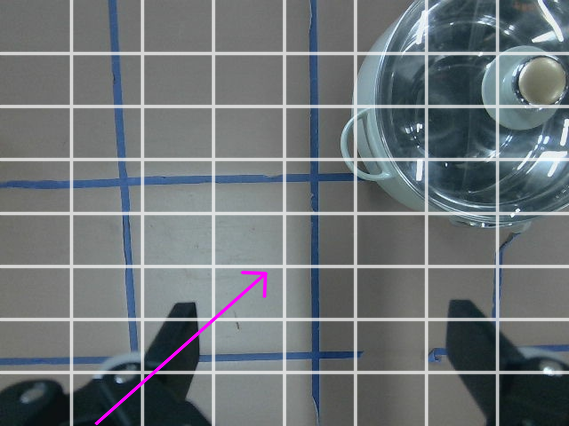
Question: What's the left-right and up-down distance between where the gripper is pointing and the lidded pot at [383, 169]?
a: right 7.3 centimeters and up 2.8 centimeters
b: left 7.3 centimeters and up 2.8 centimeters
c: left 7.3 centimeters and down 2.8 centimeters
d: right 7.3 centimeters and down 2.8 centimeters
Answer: a

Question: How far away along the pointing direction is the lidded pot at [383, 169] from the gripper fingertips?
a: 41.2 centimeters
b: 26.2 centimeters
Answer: b

